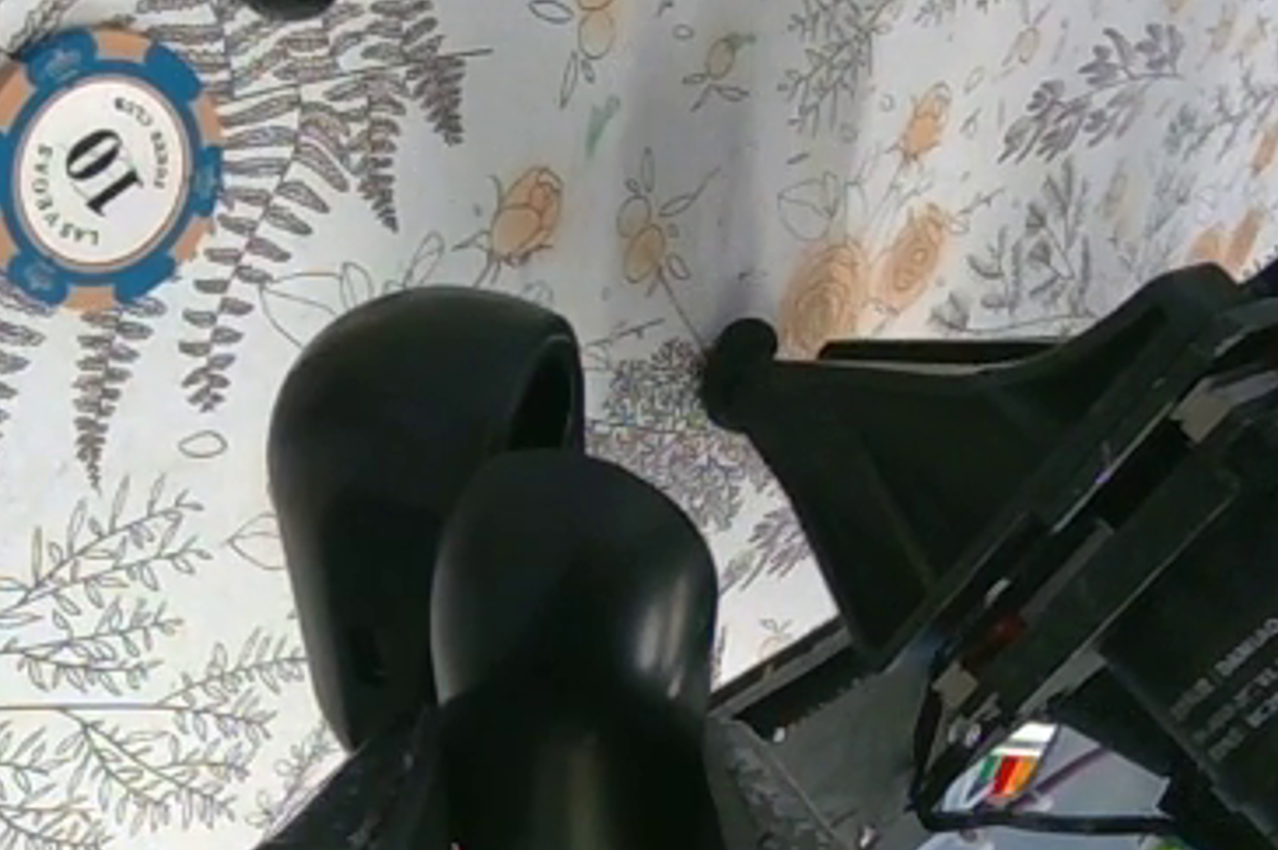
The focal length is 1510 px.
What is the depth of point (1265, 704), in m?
0.27
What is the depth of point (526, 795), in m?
0.12
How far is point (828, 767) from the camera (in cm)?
50.3
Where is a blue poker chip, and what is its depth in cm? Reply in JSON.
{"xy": [92, 145], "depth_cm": 20.9}
